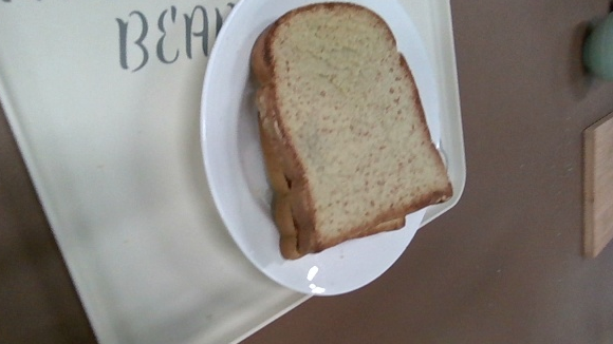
Input: Of the bread @ 353,160 and the round white plate @ 344,267, which sits deeper in the scene?
Output: The round white plate
Input: What's the spatial distance between the bread @ 353,160 and the round white plate @ 344,267 (meters)? A rough figure will do.
Output: 0.09 m
Input: Give me the width of the bread @ 353,160, please. Measure in meters. A rough figure will do.
Output: 0.11 m
